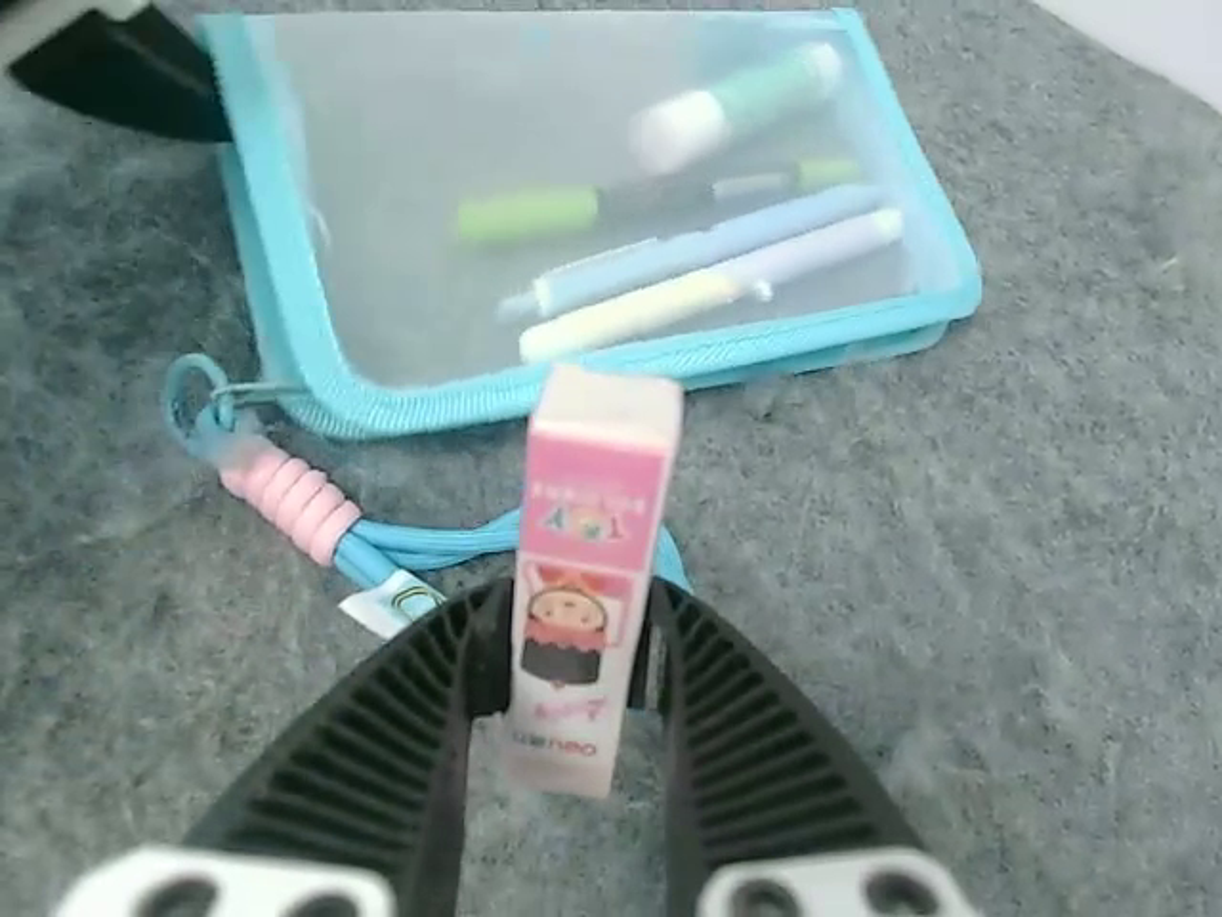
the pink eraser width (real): 1.8 cm
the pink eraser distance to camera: 10.4 cm
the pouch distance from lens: 27.6 cm
